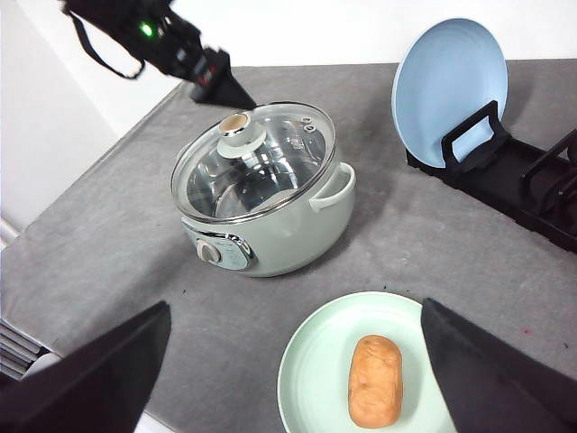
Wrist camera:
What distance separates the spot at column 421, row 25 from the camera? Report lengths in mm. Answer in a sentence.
The spot at column 421, row 25 is at a depth of 797 millimeters.
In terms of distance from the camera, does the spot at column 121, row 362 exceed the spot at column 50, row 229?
No
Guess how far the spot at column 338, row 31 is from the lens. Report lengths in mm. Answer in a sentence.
The distance between the lens and the spot at column 338, row 31 is 890 millimeters.
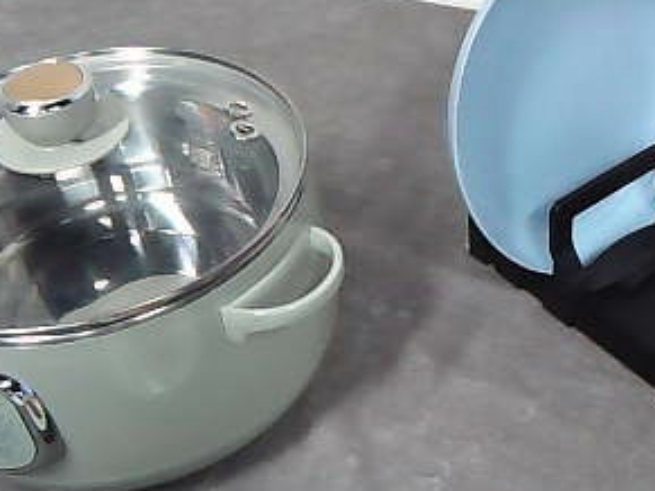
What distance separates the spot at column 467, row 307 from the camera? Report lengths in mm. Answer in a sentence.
The spot at column 467, row 307 is at a depth of 639 millimeters.
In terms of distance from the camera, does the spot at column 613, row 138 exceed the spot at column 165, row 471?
Yes
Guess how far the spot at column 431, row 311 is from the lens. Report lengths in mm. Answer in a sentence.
The distance between the lens and the spot at column 431, row 311 is 640 millimeters.
